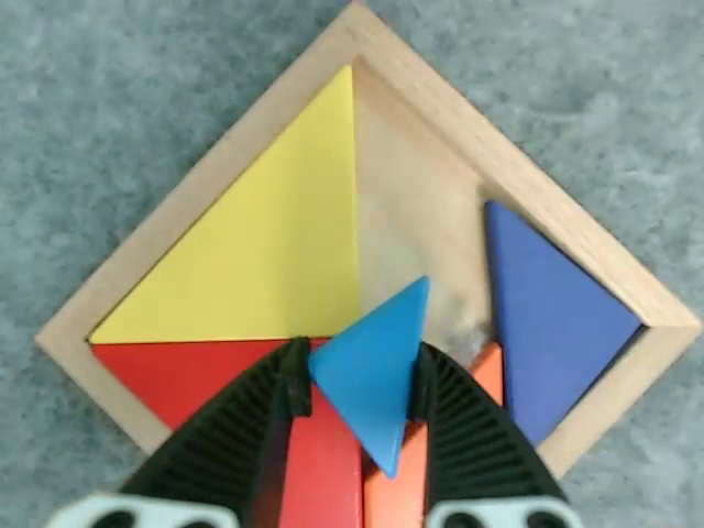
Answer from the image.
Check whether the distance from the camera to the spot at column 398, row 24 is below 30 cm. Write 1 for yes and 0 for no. 1
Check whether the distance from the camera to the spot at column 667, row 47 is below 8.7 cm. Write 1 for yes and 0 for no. 0
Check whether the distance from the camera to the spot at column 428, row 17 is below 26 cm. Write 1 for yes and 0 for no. 1
